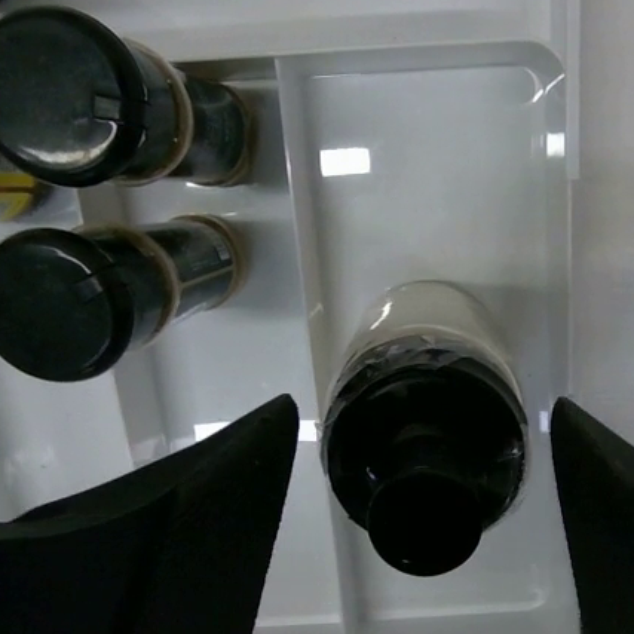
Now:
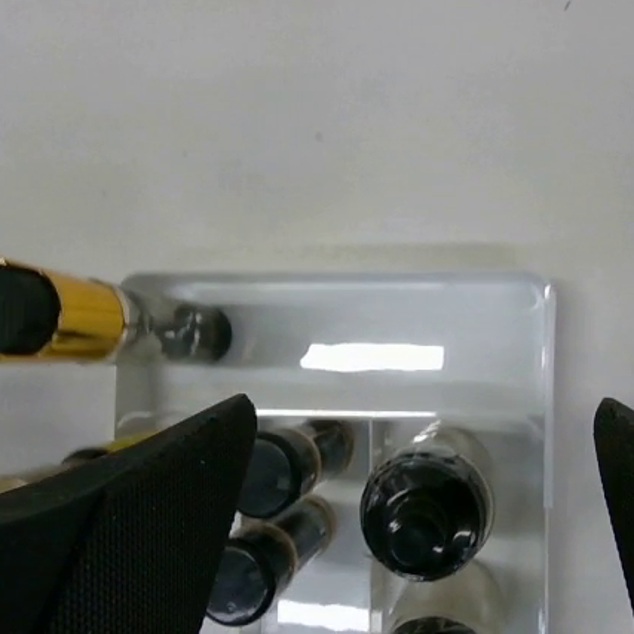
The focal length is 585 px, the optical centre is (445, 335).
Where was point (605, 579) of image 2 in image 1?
[633, 296]
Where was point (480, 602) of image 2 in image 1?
[477, 322]
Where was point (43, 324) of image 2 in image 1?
out of view
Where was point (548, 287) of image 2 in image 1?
out of view
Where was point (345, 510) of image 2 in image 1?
[262, 236]
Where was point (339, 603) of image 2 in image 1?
[270, 365]
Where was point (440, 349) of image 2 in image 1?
out of view
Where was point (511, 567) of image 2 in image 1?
[507, 291]
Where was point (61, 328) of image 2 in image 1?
out of view
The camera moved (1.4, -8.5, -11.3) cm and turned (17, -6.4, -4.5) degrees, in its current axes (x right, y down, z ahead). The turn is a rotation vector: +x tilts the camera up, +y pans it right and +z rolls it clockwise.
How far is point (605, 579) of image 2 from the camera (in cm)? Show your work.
Same point in image 1: (633, 296)
Lens distortion: small
With the camera's turn undone = (633, 296) rotated by (-17, 6.4, 4.5) degrees = (711, 493)
Parallax in x = 711 − 605 = 106 px
Pixels from centre = 711 − 445 = 266 px
Depth = (focal length × move right − pixels from centre × move ahead) ÷ parallax = (585 × 1.4 − 266 × (-11.3)) ÷ 106 = (819 − (-3005.8)) ÷ 106 = 3824.8 ÷ 106 = 36.1 cm
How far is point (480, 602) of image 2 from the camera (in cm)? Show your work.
Same point in image 1: (477, 322)
Lens distortion: small
With the camera's turn undone = (477, 322) rotated by (-17, 6.4, 4.5) degrees = (540, 506)
Parallax in y = 506 − 602 = -96 px
Pixels from centre = 506 − 335 = 171 px
Depth = (focal length × move down − pixels from centre × move ahead) ÷ parallax = (585 × (-8.5) − 171 × (-11.3)) ÷ (-96) = (-4972.5 − (-1932.3)) ÷ (-96) = -3040.2 ÷ (-96) = 31.7 cm
